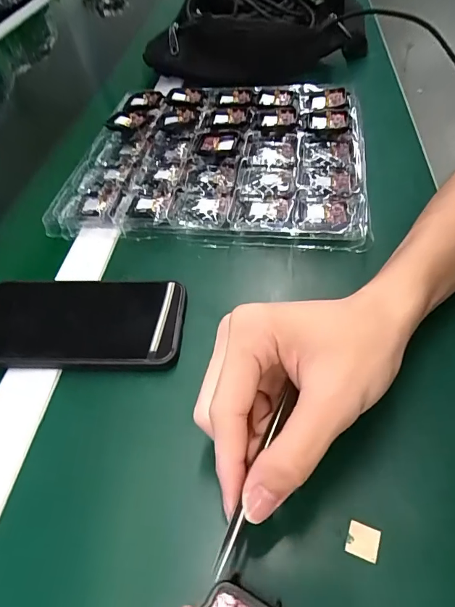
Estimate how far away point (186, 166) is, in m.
0.424
